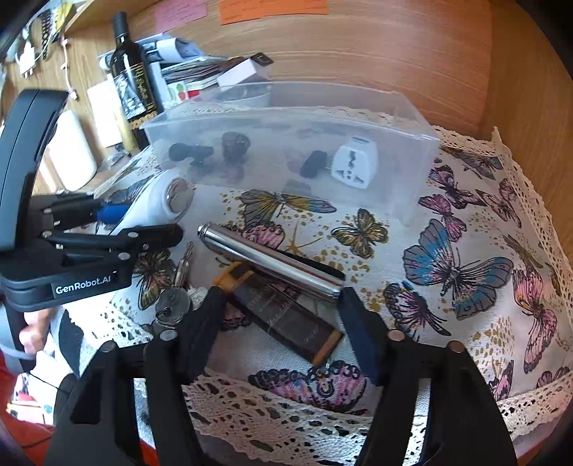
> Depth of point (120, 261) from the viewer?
9.2 centimeters
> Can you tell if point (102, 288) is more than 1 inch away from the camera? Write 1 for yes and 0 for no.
1
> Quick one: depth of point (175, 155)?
18.8 centimeters
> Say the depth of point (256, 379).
9.2 centimeters
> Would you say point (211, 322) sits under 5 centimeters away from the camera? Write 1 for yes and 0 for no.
0
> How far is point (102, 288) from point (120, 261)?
1.8 centimeters
